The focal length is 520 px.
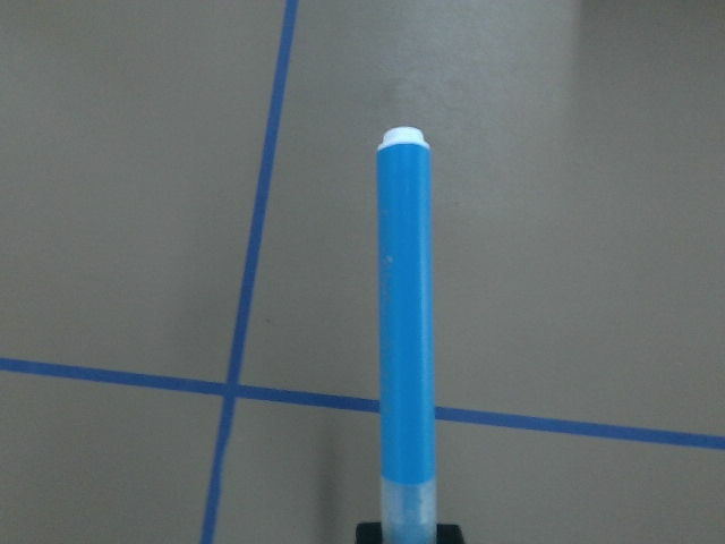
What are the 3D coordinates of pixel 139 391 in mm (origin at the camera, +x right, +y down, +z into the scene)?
(-176, 96, 413)

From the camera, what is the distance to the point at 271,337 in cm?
41.3

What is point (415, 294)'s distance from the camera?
0.165 meters

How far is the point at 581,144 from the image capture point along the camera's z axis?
1.363ft

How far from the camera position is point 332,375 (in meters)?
0.408

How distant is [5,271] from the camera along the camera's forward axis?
426 mm

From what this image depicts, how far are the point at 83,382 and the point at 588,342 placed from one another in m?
0.398

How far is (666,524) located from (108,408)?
43.7 centimetres

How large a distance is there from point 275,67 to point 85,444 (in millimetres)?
340

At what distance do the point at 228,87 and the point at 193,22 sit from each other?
66mm

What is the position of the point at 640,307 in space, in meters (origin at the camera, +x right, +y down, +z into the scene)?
(0.214, 0.029, 0.403)

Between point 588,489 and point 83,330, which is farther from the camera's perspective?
point 83,330

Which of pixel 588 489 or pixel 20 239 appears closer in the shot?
pixel 588 489

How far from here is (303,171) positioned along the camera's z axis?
423mm

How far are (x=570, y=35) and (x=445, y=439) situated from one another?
0.337 m

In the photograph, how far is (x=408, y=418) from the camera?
0.557 ft

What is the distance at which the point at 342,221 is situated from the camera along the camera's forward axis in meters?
0.418

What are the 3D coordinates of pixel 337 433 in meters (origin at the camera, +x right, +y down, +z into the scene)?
(-0.020, 0.126, 0.404)

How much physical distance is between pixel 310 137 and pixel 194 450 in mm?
265

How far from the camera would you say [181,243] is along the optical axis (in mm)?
422
